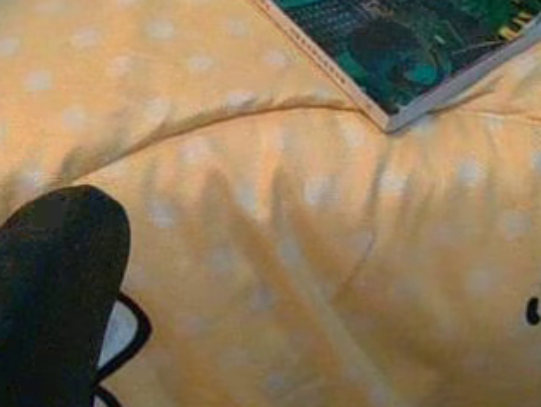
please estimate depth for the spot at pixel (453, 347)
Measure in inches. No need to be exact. 11 in.
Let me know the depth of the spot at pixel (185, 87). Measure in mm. 257 mm.
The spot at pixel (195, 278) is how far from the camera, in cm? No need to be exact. 26 cm.
